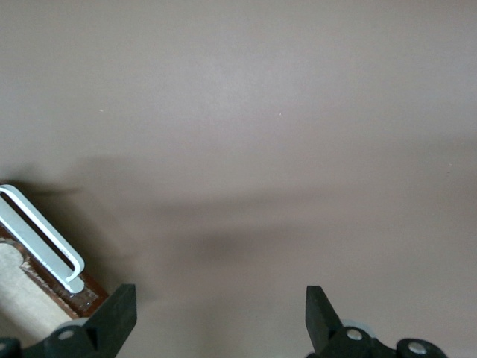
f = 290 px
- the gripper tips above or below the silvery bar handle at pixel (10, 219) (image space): below
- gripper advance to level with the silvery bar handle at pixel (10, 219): 23.6cm
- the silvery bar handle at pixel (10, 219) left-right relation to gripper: left
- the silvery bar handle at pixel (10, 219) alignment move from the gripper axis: 30.7cm to the left and 3.8cm down
